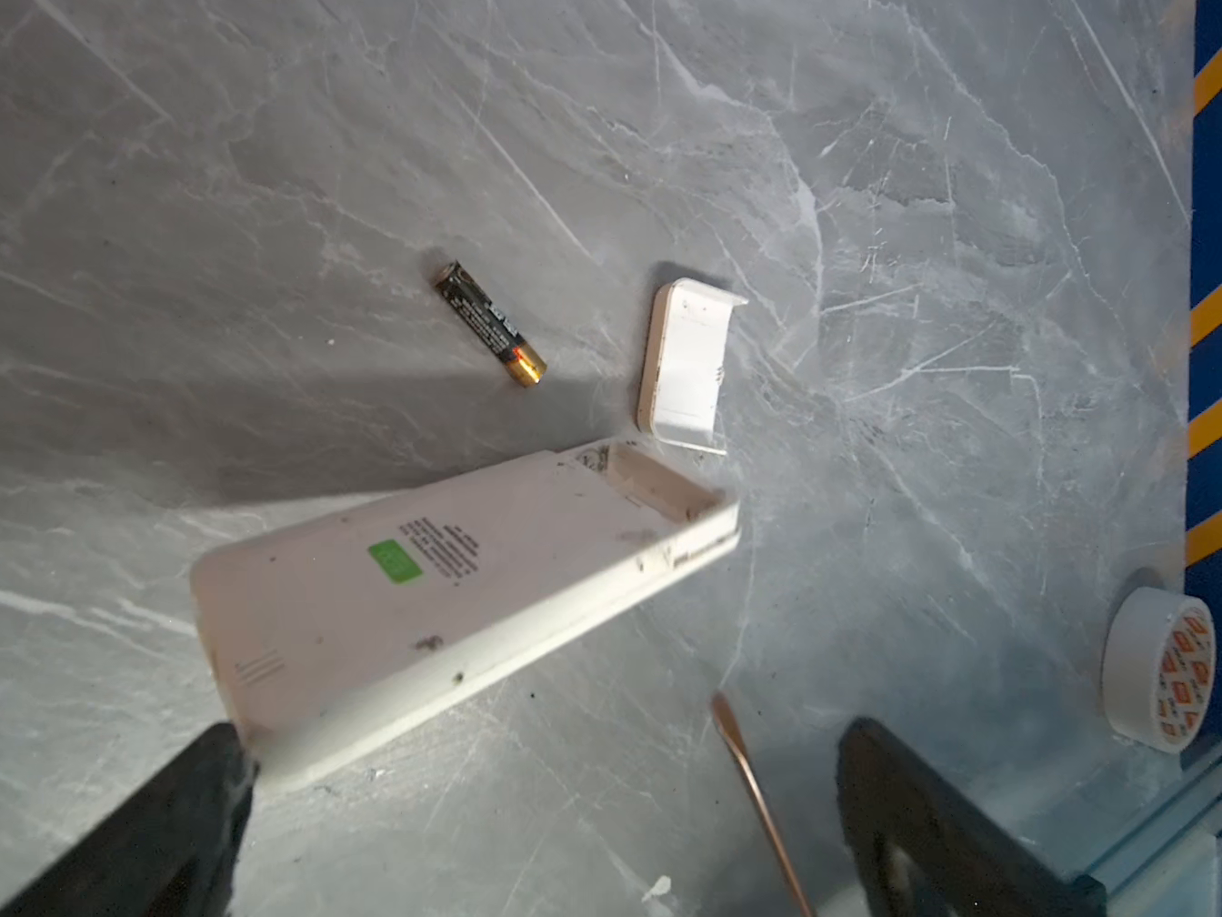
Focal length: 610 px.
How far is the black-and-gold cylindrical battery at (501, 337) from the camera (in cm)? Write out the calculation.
Physical size ≈ 4.4 cm
Edges: (442, 270), (540, 382)
Apparent size = √((540 - 442)² + (382 - 270)²) = 149 px
Depth = focal length × physical size / apparent size = 610 × 4.4 / 149 = 18.0 cm
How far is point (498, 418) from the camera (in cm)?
19.9
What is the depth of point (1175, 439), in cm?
42.0
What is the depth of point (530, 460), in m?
0.199
